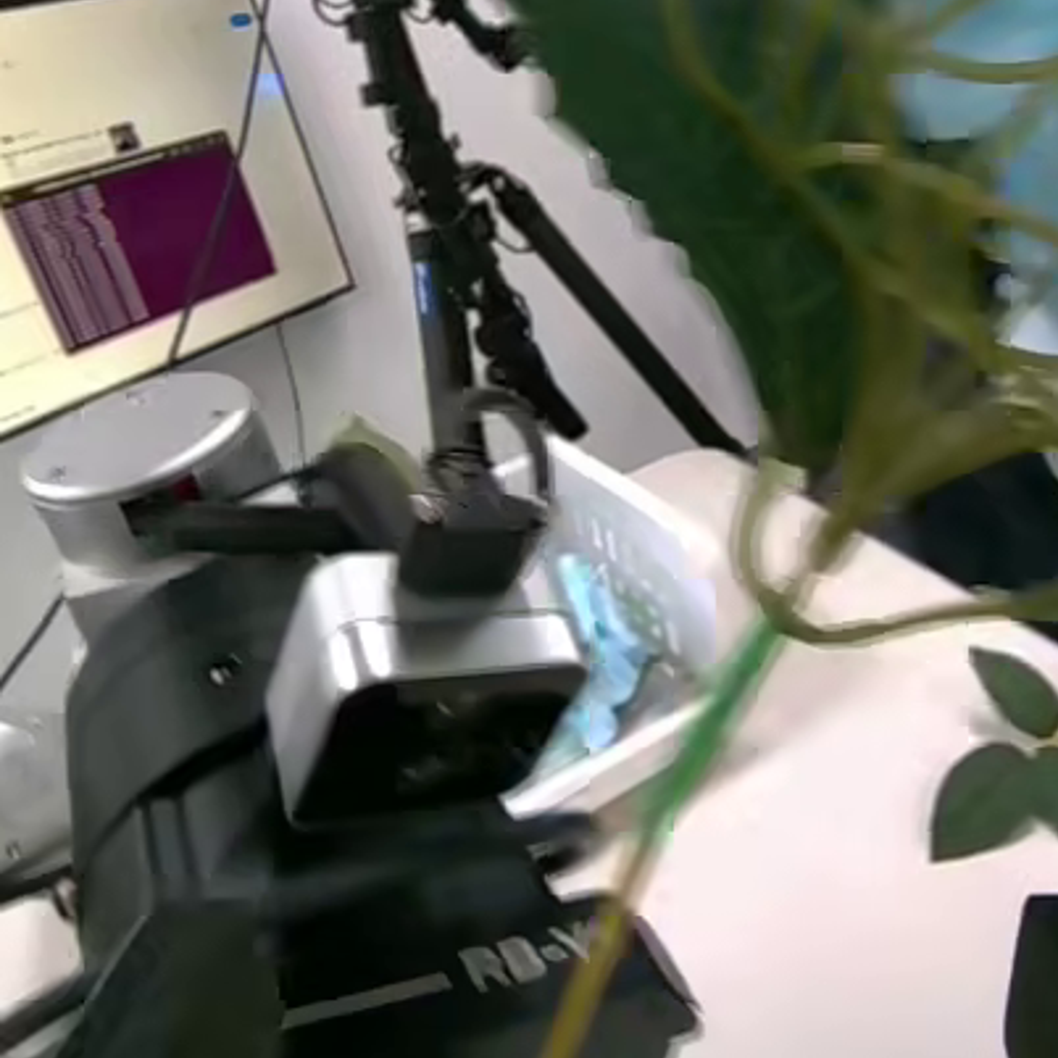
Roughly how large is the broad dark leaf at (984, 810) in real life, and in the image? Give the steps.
Real size ~ 5.2 cm
Edges: (984, 746), (984, 848)
Apparent size = 848 - 746 = 102 px
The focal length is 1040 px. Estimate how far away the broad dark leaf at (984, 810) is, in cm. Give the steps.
Distance = focal length * real size / apparent size = 1040 * 5.2 / 102 = 53.0 cm
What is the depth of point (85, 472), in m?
0.28
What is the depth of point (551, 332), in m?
2.19
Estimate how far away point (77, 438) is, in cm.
29.7
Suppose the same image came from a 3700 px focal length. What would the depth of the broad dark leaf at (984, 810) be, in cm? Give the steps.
Distance = focal length * real size / apparent size = 3700 * 5.2 / 102 = 188.6 cm
